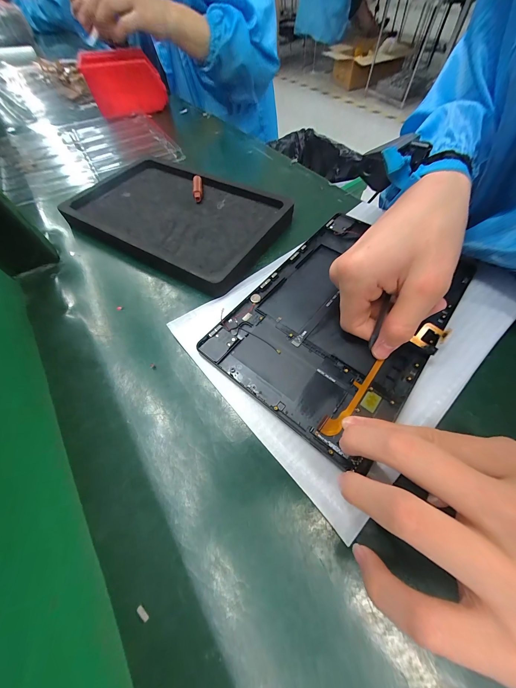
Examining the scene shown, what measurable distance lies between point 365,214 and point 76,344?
1.115 feet

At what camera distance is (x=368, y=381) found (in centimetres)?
18.7

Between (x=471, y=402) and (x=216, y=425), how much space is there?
19.4 centimetres

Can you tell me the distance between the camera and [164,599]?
0.423 ft

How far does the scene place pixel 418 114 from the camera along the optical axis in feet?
0.863

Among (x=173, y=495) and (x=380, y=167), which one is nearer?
(x=173, y=495)

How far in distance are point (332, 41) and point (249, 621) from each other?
299.5cm

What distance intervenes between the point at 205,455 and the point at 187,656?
0.300ft

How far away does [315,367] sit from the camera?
195mm

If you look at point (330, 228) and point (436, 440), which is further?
point (330, 228)

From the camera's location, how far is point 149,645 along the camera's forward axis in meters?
0.120

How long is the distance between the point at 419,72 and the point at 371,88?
0.388 meters

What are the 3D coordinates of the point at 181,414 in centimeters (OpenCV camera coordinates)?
(-5.9, 5.4, 18.2)

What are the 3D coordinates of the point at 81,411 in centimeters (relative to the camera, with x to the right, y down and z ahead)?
(-13.4, 5.1, 18.0)

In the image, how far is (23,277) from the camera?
242 millimetres

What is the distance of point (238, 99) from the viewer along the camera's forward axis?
57.7 centimetres

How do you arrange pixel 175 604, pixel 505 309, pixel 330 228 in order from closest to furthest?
pixel 175 604
pixel 505 309
pixel 330 228

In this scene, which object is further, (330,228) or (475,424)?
(330,228)

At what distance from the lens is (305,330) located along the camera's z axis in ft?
0.696

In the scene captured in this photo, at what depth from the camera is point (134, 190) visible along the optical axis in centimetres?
32.3

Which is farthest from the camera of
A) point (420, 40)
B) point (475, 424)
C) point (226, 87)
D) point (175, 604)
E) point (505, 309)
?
point (420, 40)

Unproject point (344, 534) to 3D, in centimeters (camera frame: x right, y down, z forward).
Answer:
(5.1, 11.2, 13.9)

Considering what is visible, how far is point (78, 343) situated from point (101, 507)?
135 millimetres
